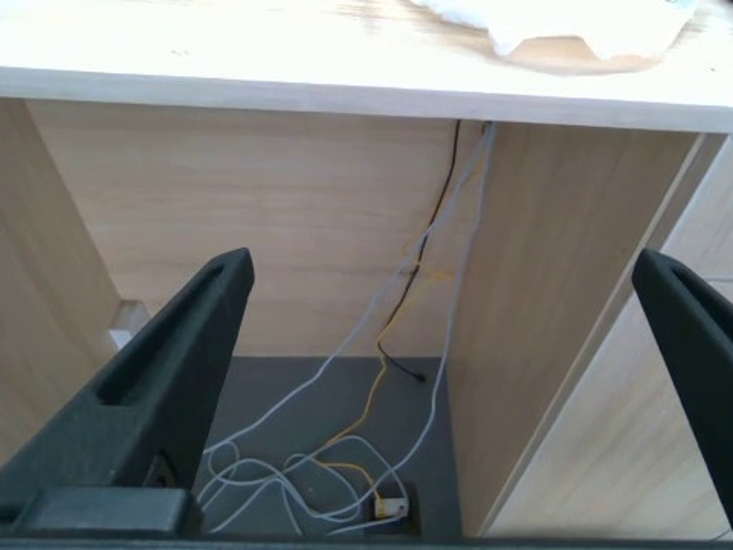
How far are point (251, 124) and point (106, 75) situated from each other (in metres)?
0.620

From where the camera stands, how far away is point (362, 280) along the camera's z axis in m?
1.084

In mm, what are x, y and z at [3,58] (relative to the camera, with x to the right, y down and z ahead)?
(-169, -102, 256)

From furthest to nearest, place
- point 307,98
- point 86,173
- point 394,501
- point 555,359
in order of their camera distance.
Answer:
point 394,501
point 86,173
point 555,359
point 307,98

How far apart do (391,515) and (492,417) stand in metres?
0.375

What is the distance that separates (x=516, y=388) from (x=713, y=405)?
632mm

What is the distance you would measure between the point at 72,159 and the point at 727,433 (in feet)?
3.286

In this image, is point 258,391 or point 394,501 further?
point 258,391

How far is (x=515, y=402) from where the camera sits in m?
0.700

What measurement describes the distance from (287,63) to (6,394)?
753 millimetres

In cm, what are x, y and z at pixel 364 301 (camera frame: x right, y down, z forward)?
(-0.2, 6.2, 113.3)

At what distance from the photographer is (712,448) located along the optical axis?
94 mm

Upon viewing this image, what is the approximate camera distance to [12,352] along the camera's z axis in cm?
79.9

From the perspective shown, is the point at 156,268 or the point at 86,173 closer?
the point at 86,173

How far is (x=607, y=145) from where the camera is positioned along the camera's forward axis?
0.456 m

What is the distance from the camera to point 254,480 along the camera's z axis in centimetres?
109.7

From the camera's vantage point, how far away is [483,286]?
0.893 m

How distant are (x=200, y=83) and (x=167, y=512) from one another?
0.747 ft

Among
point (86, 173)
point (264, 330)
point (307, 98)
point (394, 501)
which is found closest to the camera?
point (307, 98)

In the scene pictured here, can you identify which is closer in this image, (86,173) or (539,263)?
(539,263)

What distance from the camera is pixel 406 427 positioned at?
116.3cm

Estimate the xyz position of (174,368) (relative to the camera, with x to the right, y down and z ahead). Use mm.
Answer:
(-33, 17, 92)

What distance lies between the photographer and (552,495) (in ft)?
2.376
